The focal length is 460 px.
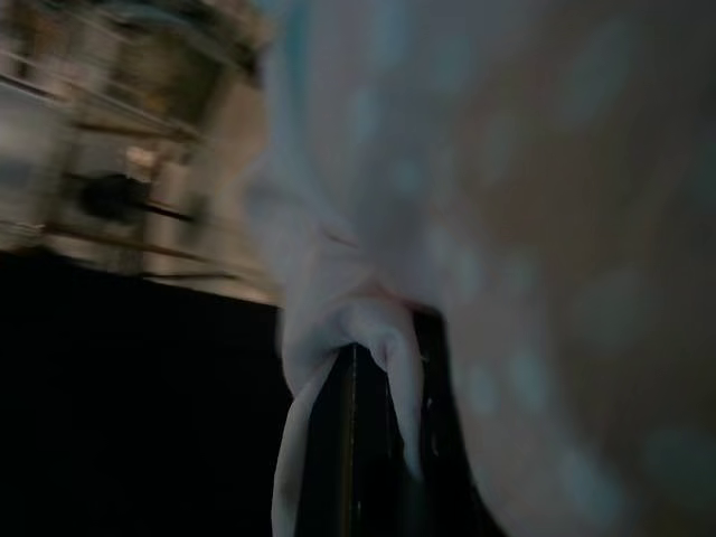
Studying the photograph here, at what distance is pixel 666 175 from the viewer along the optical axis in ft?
0.28

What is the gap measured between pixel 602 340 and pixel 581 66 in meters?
0.06

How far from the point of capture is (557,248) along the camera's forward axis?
0.09m

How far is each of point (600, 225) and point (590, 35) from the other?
41mm

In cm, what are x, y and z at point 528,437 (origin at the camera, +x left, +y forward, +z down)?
(-3.0, 8.1, 3.1)

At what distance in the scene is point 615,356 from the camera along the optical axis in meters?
0.08

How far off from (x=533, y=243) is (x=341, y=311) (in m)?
0.04

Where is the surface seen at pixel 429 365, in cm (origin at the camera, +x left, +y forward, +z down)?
(-1.2, 8.0, 1.7)

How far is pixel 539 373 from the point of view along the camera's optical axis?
0.273ft

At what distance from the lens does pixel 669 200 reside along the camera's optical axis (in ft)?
0.28

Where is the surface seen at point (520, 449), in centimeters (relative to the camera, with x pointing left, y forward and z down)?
(-2.8, 8.1, 3.3)

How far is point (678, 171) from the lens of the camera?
8.4 cm

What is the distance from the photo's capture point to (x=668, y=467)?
0.250 feet

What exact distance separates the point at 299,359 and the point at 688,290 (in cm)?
7.4

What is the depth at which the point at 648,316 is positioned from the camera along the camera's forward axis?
8.2 cm

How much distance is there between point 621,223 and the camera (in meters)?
0.09
